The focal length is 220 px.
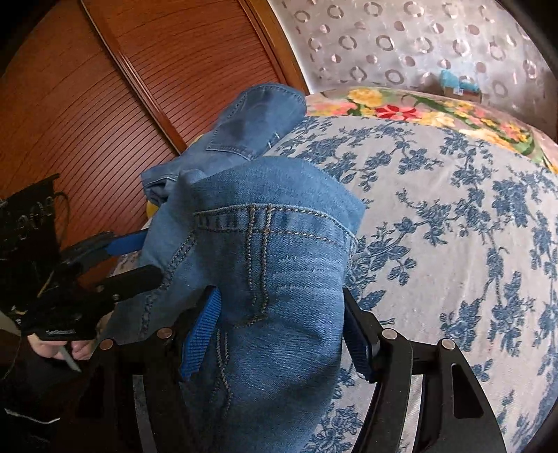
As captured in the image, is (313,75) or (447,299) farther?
(313,75)

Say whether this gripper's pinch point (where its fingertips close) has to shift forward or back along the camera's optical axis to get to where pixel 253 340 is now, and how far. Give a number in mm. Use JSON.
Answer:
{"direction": "back", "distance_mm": 39}

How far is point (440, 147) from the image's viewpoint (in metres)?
0.175

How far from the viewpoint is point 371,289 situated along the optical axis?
12.7 cm

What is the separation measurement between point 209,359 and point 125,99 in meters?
0.815

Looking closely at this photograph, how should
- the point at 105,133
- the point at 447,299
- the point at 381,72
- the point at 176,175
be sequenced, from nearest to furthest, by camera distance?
the point at 447,299 → the point at 176,175 → the point at 105,133 → the point at 381,72

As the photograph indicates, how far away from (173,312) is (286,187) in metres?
0.097

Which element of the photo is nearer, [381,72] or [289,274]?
[289,274]

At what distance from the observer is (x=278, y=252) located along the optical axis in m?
0.100

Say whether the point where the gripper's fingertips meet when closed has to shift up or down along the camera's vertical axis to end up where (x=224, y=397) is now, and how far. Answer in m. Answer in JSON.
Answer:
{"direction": "down", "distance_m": 0.038}

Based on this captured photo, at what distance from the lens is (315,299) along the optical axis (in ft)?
0.297

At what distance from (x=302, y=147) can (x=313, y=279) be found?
206 mm

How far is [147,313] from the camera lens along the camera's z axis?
0.388 feet

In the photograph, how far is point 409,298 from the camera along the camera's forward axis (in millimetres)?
114

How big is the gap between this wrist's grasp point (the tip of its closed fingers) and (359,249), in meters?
0.068

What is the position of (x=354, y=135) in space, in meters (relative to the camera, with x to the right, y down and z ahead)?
(0.098, -0.131, 0.238)

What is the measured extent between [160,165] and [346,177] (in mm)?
280

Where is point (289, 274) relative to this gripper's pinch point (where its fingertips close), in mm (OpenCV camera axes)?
(5, -20, -33)

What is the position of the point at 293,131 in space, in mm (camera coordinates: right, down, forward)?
(25, -156, 284)

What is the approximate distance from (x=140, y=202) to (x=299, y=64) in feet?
6.228

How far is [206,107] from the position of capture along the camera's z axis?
0.703 metres

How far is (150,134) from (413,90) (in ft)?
5.920

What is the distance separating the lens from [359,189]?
184mm

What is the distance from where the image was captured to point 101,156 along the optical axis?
0.494 m

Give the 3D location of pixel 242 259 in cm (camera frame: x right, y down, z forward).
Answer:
(-1.7, 1.0, 10.5)

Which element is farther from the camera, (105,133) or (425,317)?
(105,133)

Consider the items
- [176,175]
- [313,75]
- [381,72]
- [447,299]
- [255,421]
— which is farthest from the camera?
[313,75]
